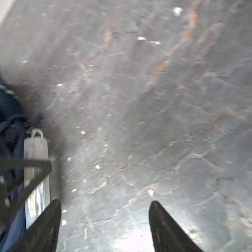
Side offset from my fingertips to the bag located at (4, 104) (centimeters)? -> Left 19.4 centimeters.
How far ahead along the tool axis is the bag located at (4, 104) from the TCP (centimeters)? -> About 20.2 centimeters.
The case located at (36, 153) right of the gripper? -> No.
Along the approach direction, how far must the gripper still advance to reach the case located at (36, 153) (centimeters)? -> About 9.8 centimeters.
